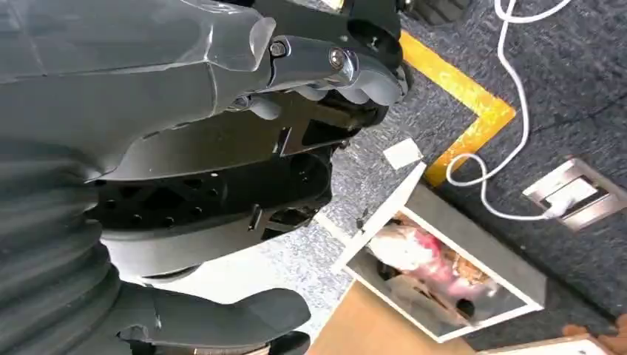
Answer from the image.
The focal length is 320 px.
Operator: what's the gap in depth from the spot at pixel (x=569, y=178) to the spot at pixel (x=360, y=208)
[A] 36.0 cm
[B] 20.0 cm
Robot: [A]
Operator: Which sits in front relative to the camera, the spot at pixel (x=393, y=233) or the spot at pixel (x=154, y=156)?
[A] the spot at pixel (x=154, y=156)
[B] the spot at pixel (x=393, y=233)
Robot: [A]
Operator: How distant is the spot at pixel (x=453, y=78) from the spot at pixel (x=579, y=186)?
[A] 3.9 cm
[B] 7.6 cm
[C] 28.2 cm
[D] 14.6 cm
Robot: [C]
Operator: What is the depth value of the spot at pixel (x=453, y=78)?
[A] 57.5 cm
[B] 99.9 cm
[C] 173.6 cm
[D] 33.1 cm
Robot: [A]
Operator: Estimate depth: the spot at pixel (x=579, y=186).
[A] 28.8 cm
[B] 53.5 cm
Robot: [B]
Operator: Estimate how far from the lens the spot at pixel (x=506, y=155) is.
[A] 117.5 cm
[B] 82.9 cm
[C] 58.5 cm
Robot: [C]
Operator: Distance of the spot at pixel (x=393, y=233) relative to the spot at pixel (x=569, y=178)?
[A] 66.2 cm
[B] 36.8 cm
[C] 119.1 cm
[D] 20.4 cm
Robot: [B]
